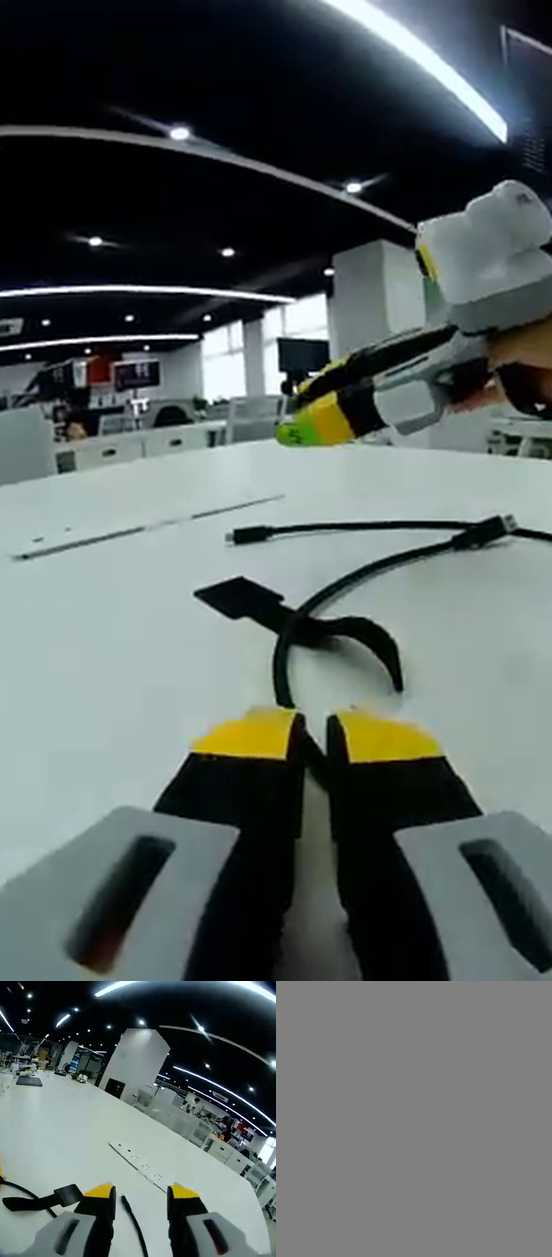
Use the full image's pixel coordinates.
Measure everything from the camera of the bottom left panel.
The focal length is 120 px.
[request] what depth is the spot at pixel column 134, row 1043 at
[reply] 274.9 cm
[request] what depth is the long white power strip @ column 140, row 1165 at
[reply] 31.3 cm
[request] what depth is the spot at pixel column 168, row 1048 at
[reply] 316.0 cm
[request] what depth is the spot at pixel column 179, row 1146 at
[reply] 60.3 cm
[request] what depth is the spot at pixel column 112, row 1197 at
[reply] 7.7 cm
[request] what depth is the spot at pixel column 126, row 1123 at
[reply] 59.4 cm
